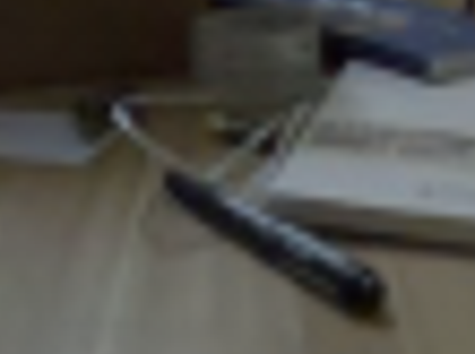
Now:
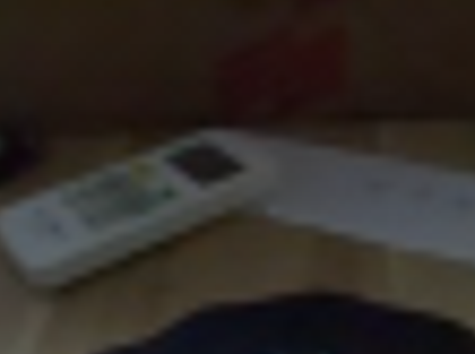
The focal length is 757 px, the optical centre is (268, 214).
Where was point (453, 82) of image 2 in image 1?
[55, 55]
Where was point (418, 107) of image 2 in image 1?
[34, 77]
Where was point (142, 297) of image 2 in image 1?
out of view
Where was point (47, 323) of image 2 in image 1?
out of view
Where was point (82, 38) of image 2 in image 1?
out of view
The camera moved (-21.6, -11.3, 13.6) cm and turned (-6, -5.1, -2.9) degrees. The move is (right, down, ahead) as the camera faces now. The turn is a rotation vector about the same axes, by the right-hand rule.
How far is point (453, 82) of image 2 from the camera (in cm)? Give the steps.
Match in image 1: (55, 55)
Lens distortion: too large to triangulate
Depth by eye ≈ 42.9 cm
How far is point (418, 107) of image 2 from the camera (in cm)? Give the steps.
Match in image 1: (34, 77)
Lens distortion: too large to triangulate
Depth by eye ≈ 43.8 cm
